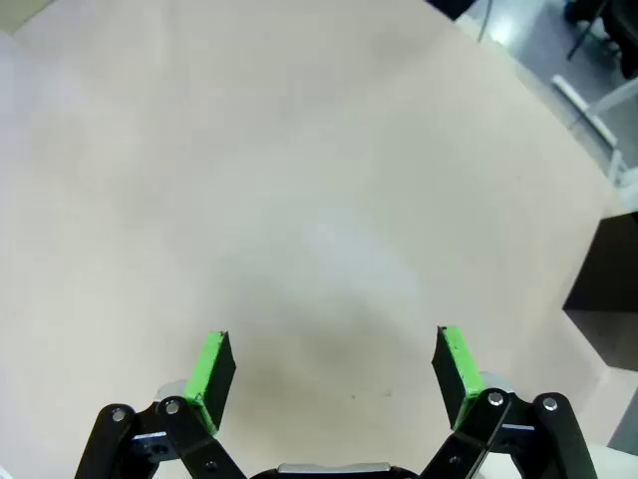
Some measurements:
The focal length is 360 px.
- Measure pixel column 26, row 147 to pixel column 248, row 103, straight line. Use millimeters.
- 197 mm
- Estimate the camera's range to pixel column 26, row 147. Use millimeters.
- 225 mm
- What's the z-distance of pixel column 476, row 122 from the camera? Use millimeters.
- 282 mm
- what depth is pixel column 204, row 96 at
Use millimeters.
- 251 mm
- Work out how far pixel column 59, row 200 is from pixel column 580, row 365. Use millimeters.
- 484 mm
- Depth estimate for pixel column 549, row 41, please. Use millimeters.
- 1449 mm
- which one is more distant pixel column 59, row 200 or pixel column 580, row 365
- pixel column 580, row 365
